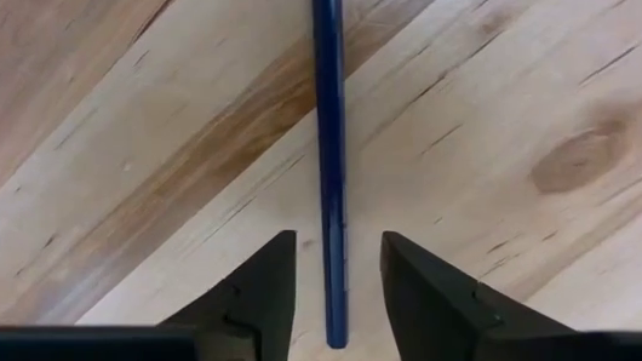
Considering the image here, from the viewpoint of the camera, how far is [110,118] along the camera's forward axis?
10.4 cm

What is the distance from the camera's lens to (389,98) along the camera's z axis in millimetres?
108

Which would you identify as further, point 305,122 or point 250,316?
point 305,122

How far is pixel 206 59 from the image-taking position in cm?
10.1

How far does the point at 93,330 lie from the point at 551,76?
120 mm

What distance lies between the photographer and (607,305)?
0.137 m

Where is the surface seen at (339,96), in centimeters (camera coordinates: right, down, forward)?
(0.5, -2.2, 10.5)

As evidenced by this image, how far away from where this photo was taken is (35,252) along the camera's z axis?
115mm

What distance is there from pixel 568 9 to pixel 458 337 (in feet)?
0.297

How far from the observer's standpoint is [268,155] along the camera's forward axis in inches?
4.35

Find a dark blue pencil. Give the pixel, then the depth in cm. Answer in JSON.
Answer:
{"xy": [331, 143], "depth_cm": 10.9}

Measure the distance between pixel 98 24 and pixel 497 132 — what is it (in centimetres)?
11.0

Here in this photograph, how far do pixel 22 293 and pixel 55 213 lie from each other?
0.105 feet

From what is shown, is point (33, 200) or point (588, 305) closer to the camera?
point (33, 200)

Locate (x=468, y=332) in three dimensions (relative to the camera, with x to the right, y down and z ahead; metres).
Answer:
(0.023, 0.024, 0.063)

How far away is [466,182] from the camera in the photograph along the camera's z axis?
118 mm

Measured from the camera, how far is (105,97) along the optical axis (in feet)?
0.335

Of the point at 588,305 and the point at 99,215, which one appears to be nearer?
the point at 99,215
